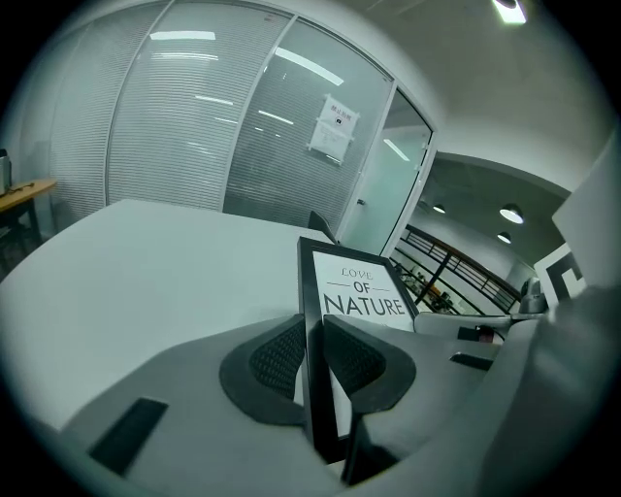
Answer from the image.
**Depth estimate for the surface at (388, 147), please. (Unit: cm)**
219.4

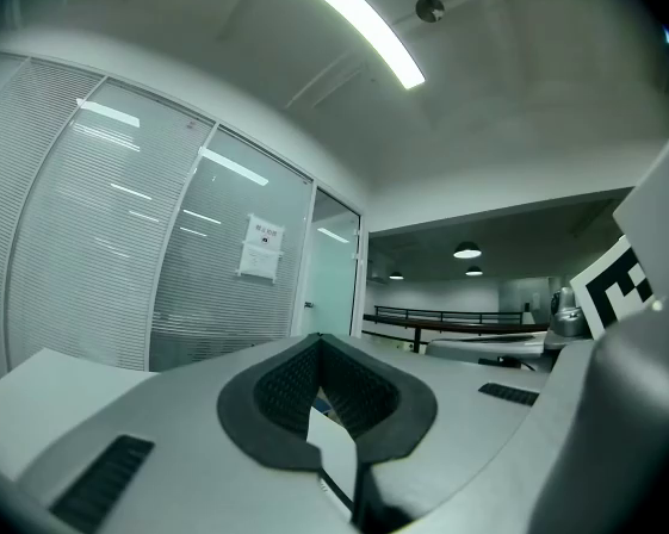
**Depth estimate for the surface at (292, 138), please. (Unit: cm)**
183.3

